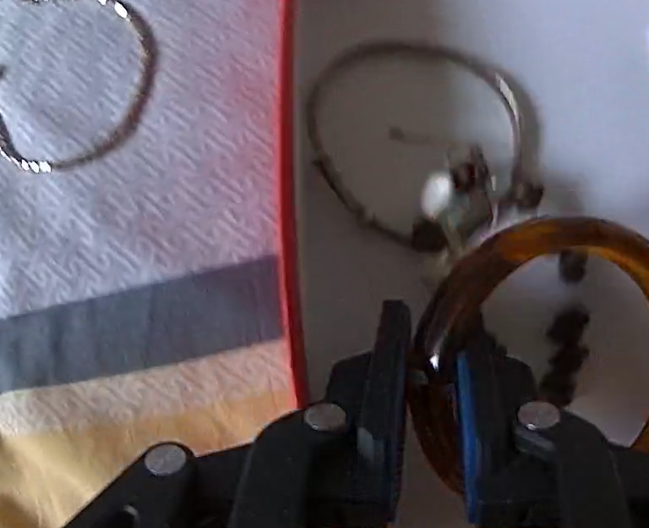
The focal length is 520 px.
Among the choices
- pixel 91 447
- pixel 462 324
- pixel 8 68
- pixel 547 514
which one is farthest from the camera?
pixel 8 68

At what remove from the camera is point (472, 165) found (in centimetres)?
14.3

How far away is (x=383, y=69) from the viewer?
0.523ft

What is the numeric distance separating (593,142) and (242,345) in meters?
0.131

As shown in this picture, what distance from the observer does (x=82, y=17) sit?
0.164 metres

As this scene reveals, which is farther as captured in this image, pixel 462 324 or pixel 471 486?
pixel 462 324

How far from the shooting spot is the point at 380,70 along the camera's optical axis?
0.159m

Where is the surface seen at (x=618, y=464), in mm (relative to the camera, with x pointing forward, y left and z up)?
(66, -42, -33)

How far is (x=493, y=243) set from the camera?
0.360 ft

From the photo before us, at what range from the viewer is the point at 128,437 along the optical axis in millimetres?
136

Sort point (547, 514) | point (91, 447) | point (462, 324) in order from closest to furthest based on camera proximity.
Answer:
point (547, 514) → point (462, 324) → point (91, 447)

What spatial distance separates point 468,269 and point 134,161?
0.106 m

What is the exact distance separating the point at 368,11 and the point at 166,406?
0.142 metres

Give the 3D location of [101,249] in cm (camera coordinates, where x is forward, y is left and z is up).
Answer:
(14.7, 6.8, 0.2)

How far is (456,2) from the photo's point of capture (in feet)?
0.542

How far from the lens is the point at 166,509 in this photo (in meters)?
0.065

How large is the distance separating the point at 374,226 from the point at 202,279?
5.2 centimetres

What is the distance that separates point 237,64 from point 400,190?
0.067 meters

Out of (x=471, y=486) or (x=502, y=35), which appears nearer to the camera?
(x=471, y=486)

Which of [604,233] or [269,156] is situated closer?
[604,233]

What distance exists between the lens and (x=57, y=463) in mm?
134

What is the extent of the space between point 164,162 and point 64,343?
6.3cm

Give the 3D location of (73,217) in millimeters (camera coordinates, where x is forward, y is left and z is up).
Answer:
(149, 79, 11)
